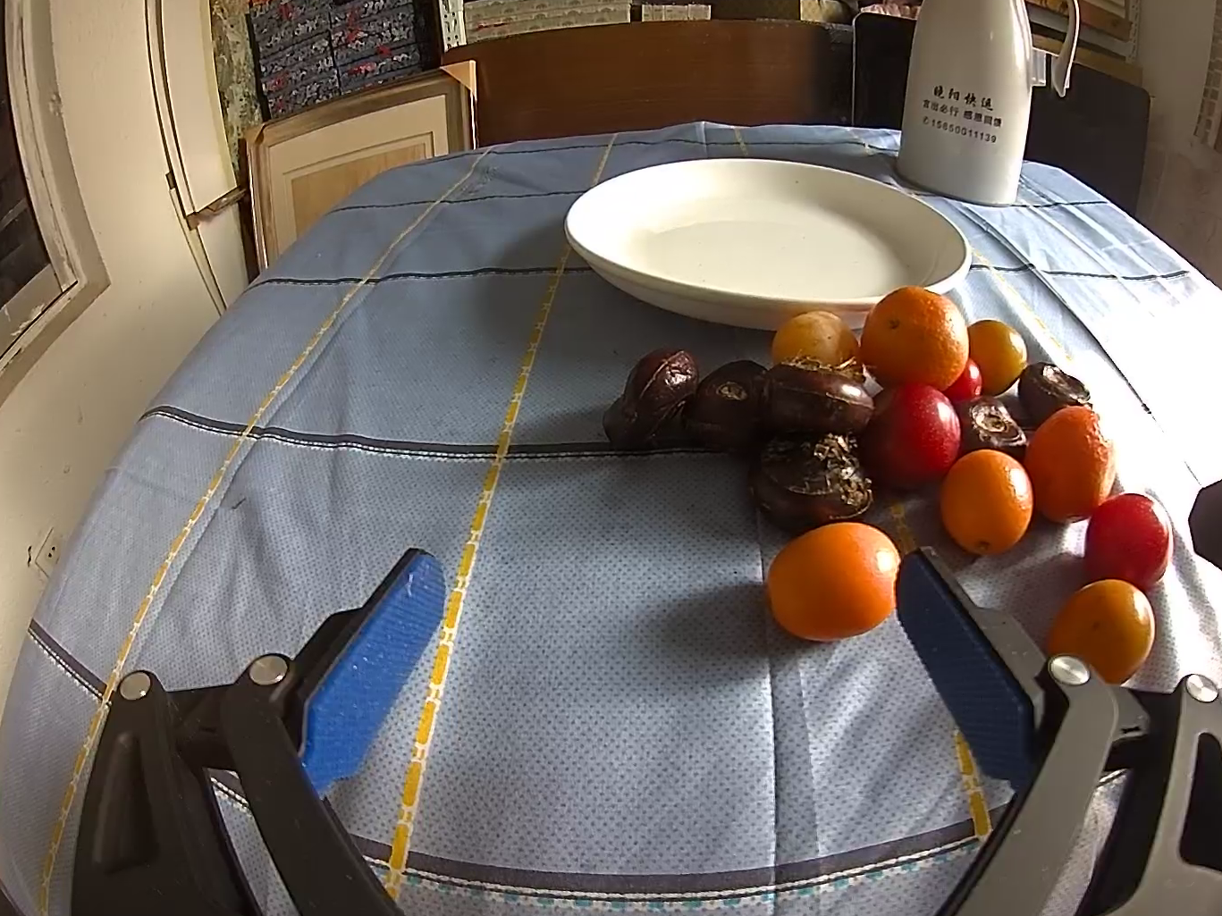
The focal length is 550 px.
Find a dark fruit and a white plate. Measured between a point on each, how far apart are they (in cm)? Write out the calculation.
Dark fruit: at (807, 484), depth: about 17.7 cm
White plate: at (737, 242), depth: about 36.0 cm
Gap across the image: about 13.5 cm
Depth gap = 36.0 - 17.7 = 18.3 cm
Straight-line distance = sqrt(gap across the image^2 + depth gap^2) = sqrt(13.5^2 + 18.3^2) = 22.7 cm
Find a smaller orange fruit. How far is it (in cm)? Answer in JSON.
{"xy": [832, 581], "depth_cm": 14.0}
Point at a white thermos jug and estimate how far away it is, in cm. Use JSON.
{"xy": [976, 65], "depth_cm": 38.9}
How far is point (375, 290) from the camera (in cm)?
34.5
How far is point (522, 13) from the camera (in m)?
1.008
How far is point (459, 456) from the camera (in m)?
0.223
